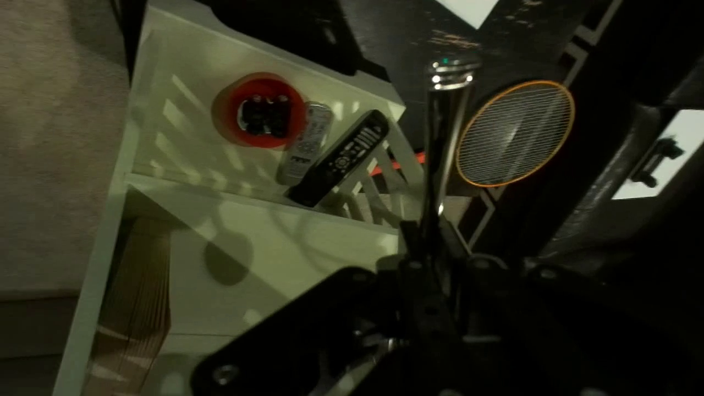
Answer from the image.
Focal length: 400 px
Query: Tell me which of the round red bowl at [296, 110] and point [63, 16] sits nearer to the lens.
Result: The round red bowl at [296, 110].
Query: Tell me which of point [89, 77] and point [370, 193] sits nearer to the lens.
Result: Point [370, 193].
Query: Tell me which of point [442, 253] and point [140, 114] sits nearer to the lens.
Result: Point [442, 253].
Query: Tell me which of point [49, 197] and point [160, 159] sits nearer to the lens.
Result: Point [160, 159].
